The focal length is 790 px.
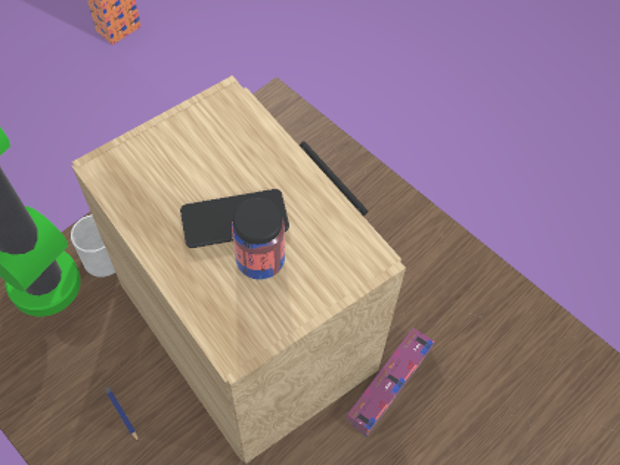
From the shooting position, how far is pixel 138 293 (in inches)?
50.38

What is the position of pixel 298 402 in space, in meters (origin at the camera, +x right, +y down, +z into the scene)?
(-0.017, 0.265, 1.219)

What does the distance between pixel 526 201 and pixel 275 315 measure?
1786 mm

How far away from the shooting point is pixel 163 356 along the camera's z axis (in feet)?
4.558

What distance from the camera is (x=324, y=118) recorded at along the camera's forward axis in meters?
1.672

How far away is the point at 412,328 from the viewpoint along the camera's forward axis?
1.386m

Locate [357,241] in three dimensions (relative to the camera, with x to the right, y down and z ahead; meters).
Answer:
(0.065, 0.012, 1.077)

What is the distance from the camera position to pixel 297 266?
1.055 m

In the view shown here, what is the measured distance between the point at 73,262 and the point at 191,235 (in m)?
0.473

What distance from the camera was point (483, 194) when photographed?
2634 mm

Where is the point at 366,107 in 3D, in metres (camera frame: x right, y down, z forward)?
(0.201, -0.445, 2.815)

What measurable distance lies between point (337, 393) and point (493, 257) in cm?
41.8

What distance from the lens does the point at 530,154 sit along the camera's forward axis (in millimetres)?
2722

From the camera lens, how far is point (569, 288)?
2461mm

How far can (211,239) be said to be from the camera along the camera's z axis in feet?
3.492
